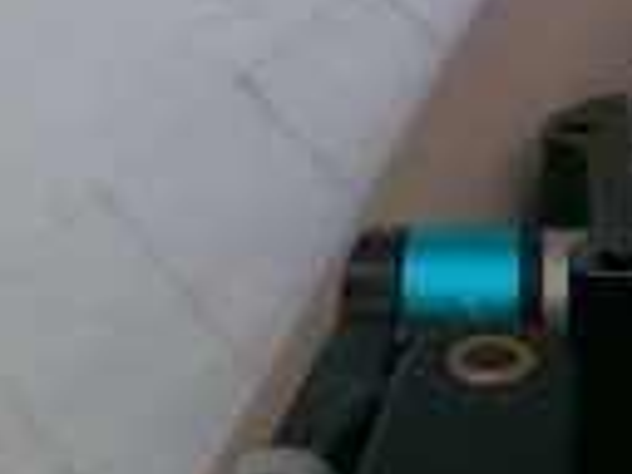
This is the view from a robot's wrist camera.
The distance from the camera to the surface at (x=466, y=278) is 7.8 centimeters.
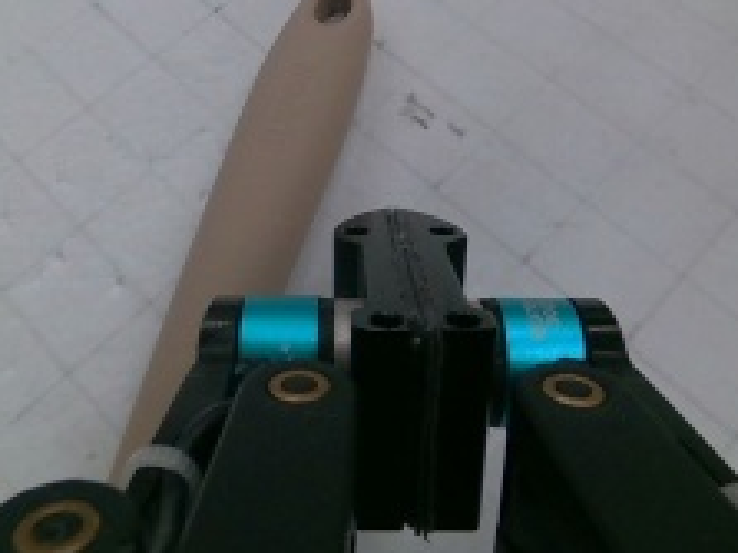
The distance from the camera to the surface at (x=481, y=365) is 7.4 centimeters.
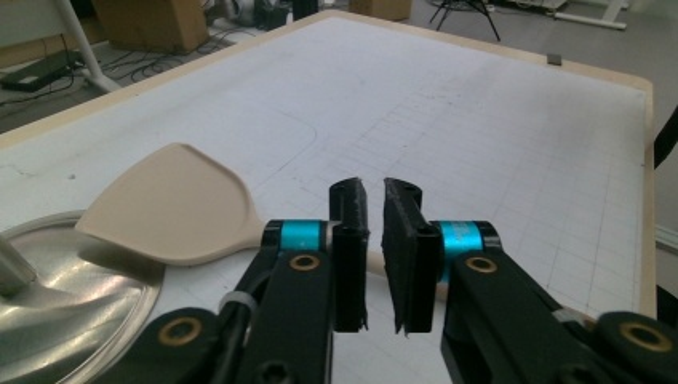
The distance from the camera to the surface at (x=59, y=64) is 187.4 centimeters.
